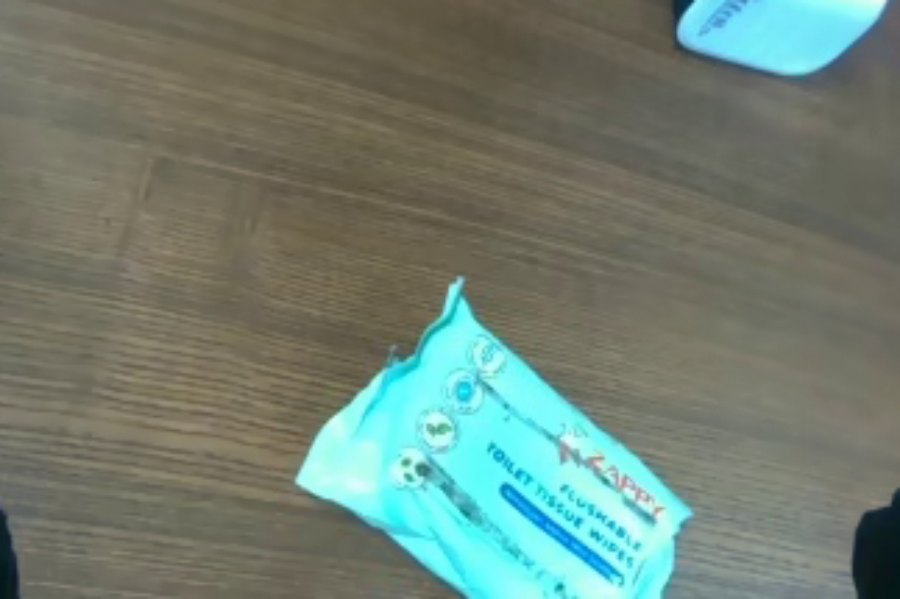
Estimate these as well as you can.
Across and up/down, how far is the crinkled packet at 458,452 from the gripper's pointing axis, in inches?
right by 0.1 in and down by 4.6 in
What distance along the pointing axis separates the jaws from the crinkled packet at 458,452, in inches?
5.8 in
